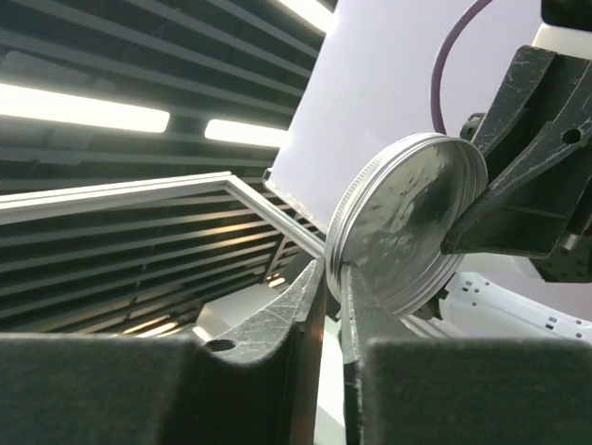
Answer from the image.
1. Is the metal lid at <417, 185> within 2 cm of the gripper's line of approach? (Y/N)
N
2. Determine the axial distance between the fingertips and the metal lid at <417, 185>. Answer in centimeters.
That'd be 3.1 cm.
